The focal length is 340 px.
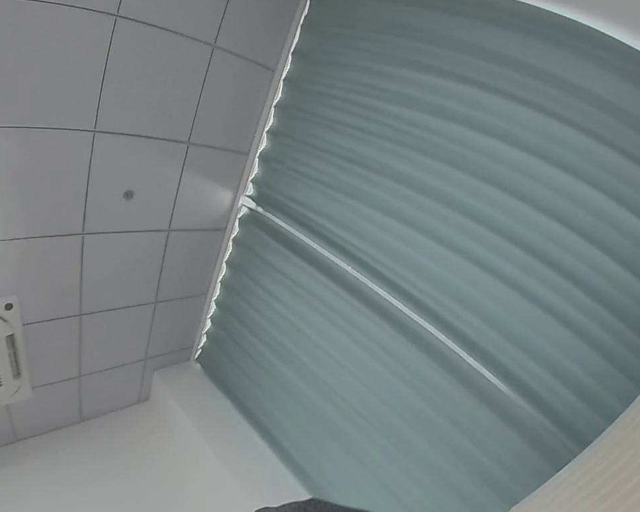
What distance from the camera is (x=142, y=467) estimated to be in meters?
2.17

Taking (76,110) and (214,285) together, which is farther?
(214,285)

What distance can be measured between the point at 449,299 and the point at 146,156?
1.87 meters

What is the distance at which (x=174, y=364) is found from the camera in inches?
116.78

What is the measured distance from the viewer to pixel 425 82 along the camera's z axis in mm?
1827

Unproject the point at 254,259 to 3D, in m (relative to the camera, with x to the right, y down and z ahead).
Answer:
(-0.486, 0.023, 2.600)

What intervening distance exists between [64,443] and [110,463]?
1.473 ft

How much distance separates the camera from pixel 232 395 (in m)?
2.81

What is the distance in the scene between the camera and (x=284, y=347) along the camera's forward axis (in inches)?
96.61

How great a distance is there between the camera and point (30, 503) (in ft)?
4.79

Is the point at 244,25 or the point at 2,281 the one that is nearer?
the point at 2,281

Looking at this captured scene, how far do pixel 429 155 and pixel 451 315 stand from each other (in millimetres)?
828

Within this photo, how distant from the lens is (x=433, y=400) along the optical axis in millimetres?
1826

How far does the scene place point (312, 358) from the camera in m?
2.31

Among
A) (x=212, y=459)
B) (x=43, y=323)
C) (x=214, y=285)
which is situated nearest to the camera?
(x=43, y=323)

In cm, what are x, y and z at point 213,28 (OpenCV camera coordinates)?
(-54.1, -135.3, 183.8)

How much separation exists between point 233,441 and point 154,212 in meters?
1.89

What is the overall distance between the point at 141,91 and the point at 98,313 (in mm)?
1479

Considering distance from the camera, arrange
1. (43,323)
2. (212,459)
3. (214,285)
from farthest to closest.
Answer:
(214,285) > (212,459) > (43,323)

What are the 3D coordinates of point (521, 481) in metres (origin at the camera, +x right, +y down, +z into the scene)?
(1.143, 1.096, 1.505)

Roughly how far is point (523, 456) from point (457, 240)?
45.53 inches

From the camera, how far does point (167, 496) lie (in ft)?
6.72

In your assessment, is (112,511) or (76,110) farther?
(112,511)
